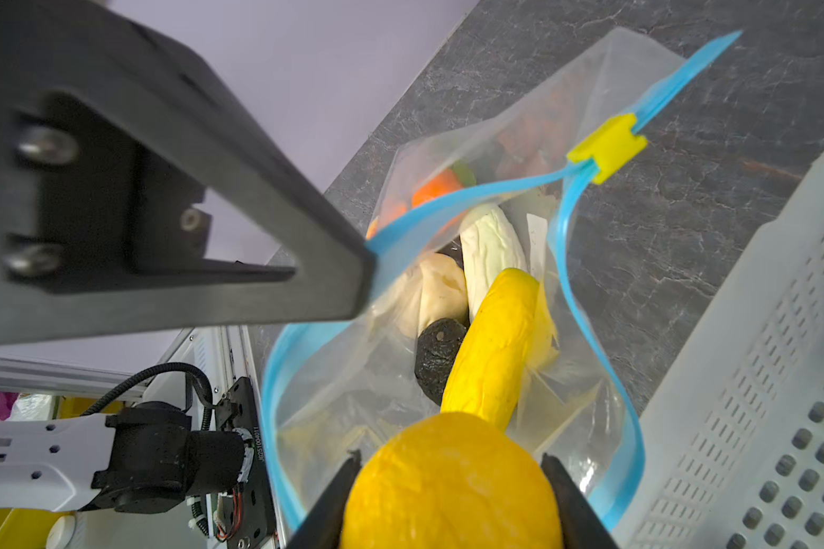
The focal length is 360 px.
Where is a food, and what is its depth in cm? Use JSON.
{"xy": [451, 532], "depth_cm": 6.0}
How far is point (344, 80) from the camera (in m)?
0.53
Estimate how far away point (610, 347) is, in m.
0.26
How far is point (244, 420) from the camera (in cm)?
45.8
